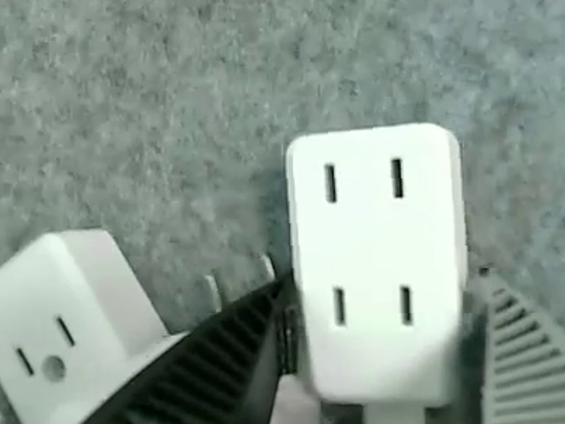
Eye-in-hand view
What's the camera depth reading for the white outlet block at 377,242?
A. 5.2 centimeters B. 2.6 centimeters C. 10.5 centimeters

C

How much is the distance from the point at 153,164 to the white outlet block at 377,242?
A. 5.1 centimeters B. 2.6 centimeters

A

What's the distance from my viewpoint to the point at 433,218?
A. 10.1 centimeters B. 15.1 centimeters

A

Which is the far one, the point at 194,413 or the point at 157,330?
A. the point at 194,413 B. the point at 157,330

B

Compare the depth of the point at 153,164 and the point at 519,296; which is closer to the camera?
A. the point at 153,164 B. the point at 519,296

B

